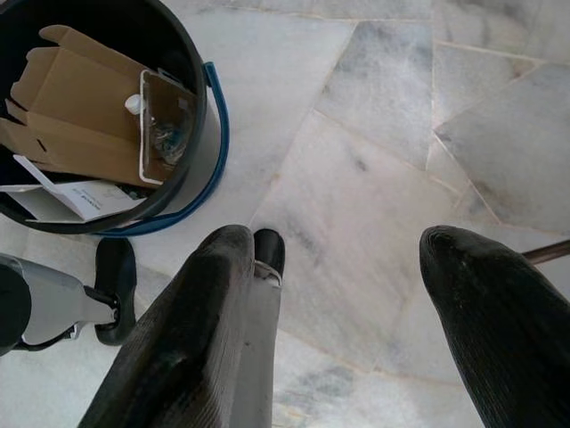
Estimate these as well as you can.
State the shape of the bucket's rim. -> The bucket's rim is round.
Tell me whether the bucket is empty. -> No, there is cardboard and other packaging inside it.
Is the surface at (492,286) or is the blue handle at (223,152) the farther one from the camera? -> Probably the blue handle at (223,152).
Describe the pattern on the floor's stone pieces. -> Grey marble veining
